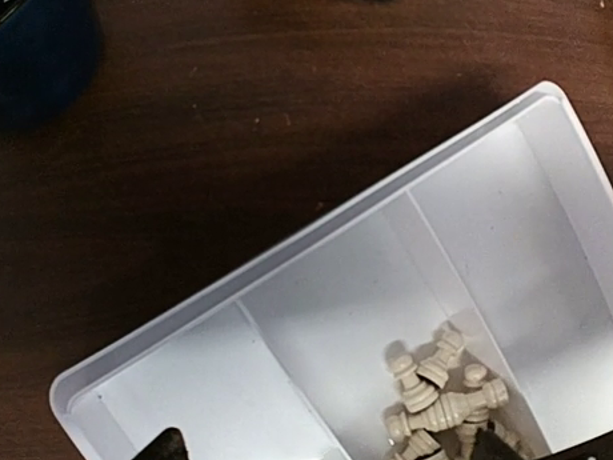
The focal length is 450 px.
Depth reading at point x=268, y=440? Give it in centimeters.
about 18.8 cm
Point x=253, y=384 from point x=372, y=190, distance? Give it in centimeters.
about 9.9 cm
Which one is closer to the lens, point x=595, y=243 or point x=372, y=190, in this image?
point x=372, y=190
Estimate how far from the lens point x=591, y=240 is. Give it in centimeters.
about 22.3 cm
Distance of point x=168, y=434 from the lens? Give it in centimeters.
about 8.9 cm
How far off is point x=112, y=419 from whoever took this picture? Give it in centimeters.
about 17.3 cm
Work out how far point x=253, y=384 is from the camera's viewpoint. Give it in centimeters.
about 18.9 cm
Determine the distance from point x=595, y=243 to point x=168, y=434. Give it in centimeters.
about 23.9 cm
